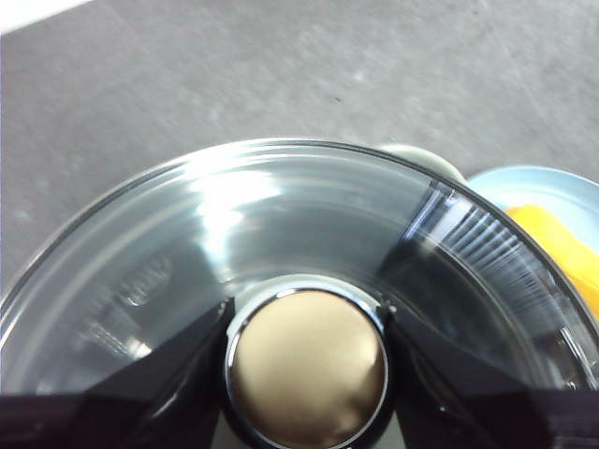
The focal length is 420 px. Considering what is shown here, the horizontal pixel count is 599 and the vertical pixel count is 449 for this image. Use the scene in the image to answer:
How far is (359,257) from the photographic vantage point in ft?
0.61

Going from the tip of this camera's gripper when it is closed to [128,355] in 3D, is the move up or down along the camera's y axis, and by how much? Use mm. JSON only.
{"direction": "down", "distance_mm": 25}

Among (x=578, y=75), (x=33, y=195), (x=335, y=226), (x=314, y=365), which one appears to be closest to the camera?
(x=314, y=365)

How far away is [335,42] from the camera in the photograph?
1.531ft

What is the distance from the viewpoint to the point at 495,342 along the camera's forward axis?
0.16m

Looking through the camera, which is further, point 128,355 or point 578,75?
point 578,75

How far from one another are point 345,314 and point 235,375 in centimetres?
2.9

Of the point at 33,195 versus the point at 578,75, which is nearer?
the point at 33,195

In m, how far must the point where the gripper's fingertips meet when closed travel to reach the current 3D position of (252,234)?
0.06

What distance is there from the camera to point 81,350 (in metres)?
0.16

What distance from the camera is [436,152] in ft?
1.31

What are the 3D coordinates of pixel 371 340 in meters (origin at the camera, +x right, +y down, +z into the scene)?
(0.015, 0.028, 0.101)

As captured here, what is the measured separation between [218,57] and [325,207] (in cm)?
32.7

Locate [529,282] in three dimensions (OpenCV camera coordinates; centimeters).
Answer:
(8.5, 2.2, 16.4)

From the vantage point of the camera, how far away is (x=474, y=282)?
6.70 inches

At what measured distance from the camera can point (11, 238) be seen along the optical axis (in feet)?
1.11

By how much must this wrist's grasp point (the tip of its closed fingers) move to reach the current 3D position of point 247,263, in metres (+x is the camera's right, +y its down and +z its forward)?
(-0.026, -0.010, 0.052)

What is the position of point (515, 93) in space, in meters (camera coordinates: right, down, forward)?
(0.215, -0.136, 0.440)

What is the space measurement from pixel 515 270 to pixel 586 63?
0.42 metres

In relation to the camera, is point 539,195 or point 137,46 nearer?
point 539,195

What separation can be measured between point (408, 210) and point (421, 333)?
84mm

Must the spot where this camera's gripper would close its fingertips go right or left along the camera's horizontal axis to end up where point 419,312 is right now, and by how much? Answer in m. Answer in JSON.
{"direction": "right", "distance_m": 0.047}

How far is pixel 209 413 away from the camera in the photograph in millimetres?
103

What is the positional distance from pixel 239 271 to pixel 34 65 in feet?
1.29

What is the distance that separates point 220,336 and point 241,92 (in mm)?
357

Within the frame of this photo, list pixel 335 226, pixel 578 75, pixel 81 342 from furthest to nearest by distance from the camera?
pixel 578 75, pixel 335 226, pixel 81 342

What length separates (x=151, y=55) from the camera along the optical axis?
44.3 cm
